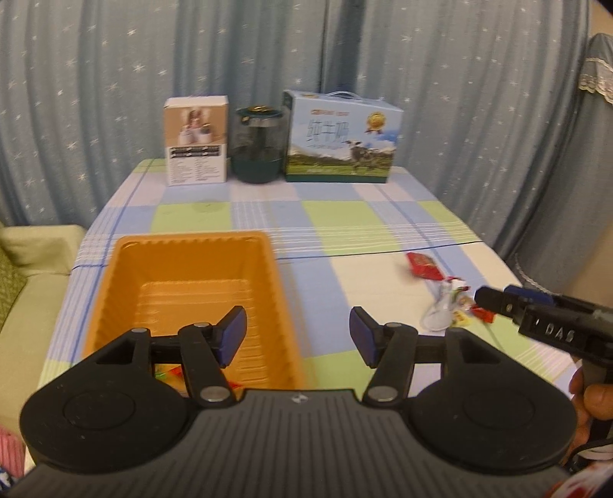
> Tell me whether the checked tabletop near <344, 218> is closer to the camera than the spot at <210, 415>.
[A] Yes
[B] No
B
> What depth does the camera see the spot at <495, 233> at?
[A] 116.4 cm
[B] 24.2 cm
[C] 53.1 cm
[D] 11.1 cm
A
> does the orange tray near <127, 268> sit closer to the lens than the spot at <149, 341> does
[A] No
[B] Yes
A
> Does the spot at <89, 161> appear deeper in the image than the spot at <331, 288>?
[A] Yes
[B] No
A
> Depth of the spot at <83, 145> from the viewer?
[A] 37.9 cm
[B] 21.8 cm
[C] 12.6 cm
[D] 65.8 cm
D
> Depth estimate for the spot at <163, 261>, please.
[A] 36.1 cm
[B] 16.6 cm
A
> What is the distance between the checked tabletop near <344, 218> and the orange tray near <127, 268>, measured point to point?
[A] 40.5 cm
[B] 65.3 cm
A
